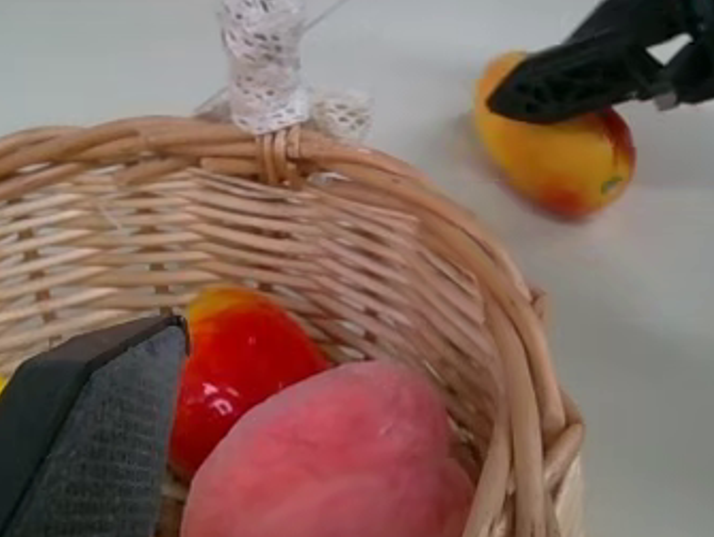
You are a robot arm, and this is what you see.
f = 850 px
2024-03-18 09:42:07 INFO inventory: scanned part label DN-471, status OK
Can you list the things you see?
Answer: wicker basket, pink peach, two red and yellow fruits, white lace, black gripper fingers
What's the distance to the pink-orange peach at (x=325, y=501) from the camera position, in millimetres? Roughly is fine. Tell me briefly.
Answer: That's 174 mm.
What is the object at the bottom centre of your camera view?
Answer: a fuzzy pink peach
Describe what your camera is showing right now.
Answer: A wicker basket trimmed with white lace holds a pink peach and a shiny red and yellow fruit, while another yellow and red fruit lies on the white surface outside it, with black gripper fingers at the edges.
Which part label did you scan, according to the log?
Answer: DN-471
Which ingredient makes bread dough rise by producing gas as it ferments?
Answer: yeast
